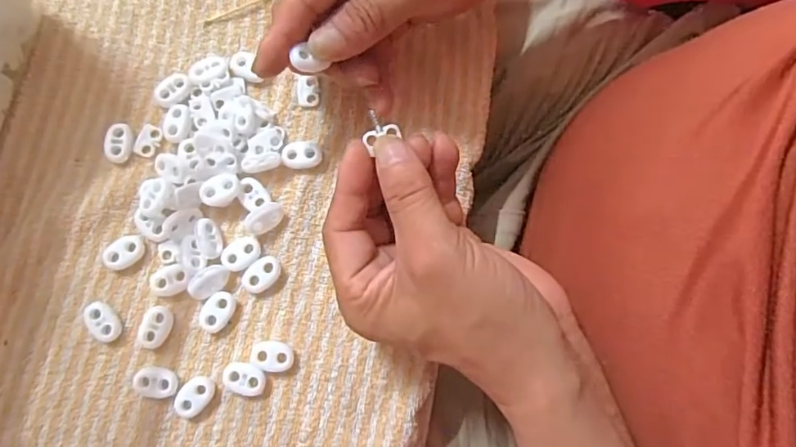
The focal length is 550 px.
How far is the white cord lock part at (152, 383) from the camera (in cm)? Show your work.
Edges: (132, 383), (178, 383)
Real size ≈ 2.4 cm
Apparent size = 178 - 132 = 46 px
Depth = focal length · real size / apparent size = 550 · 2.4 / 46 = 28.7 cm
